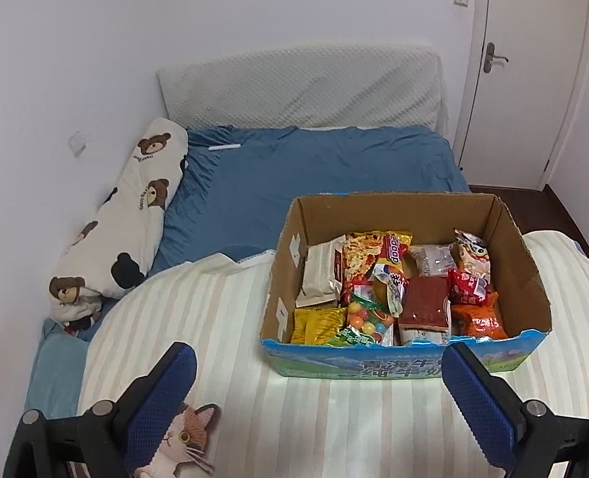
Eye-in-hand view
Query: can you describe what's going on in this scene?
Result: an open cardboard box full of packaged snacks is sitting on striped fabric, with blue bedding and a padded headboard behind it. a pillow with bears on it leans along the left wall, and there's a white door at the back right. two dark gripper fingers with blue pads poke in from the bottom corners.
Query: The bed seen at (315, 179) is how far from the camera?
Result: The distance between the camera and the bed seen at (315, 179) comes out to 4.2ft.
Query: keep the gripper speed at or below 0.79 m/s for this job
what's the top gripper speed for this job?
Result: 0.79 m/s
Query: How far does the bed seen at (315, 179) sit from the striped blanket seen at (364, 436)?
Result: The estimated distance from the bed seen at (315, 179) to the striped blanket seen at (364, 436) is 3.7ft.
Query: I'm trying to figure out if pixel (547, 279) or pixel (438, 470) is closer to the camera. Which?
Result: Of pixel (438, 470) and pixel (547, 279), the one nearer the lens is pixel (438, 470).
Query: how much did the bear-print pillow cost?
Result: can't tell from a photo
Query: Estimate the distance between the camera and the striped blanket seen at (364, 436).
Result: The striped blanket seen at (364, 436) appears at a camera distance of 0.9ft.
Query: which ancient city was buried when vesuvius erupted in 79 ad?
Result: pompeii
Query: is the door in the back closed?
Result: yes, it looks closed
